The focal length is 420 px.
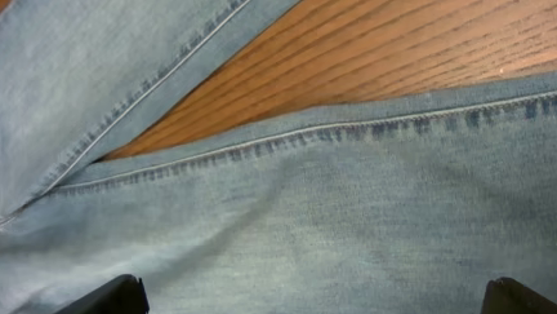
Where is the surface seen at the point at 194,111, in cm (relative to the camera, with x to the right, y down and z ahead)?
(-6.5, -3.5, 33.0)

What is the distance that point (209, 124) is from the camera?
32.3cm

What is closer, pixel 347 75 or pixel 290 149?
pixel 347 75

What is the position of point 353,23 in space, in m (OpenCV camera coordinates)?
(0.045, -0.079, 0.245)

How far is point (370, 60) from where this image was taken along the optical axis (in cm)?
24.2

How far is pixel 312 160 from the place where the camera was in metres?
0.275

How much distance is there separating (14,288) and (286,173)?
399 mm

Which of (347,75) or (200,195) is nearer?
(347,75)

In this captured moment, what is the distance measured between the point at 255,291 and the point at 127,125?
18.3cm

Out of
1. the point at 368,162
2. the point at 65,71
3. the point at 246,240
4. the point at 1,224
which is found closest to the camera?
the point at 368,162

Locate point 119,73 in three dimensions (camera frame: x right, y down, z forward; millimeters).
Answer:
(-138, -74, 376)

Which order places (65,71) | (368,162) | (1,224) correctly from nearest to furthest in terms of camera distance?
1. (368,162)
2. (65,71)
3. (1,224)

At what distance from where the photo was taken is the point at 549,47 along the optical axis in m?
0.188

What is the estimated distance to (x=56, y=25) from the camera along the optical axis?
1.386 ft

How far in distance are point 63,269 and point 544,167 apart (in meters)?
0.445

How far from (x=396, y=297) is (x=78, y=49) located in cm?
35.6

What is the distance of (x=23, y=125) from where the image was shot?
1.582 feet

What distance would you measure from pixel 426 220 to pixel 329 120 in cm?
8.4

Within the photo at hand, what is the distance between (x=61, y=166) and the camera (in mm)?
445

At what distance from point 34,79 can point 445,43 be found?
1.387ft

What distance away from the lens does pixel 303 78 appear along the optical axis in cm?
27.0

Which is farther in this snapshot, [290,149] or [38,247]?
[38,247]

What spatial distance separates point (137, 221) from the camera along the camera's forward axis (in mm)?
389
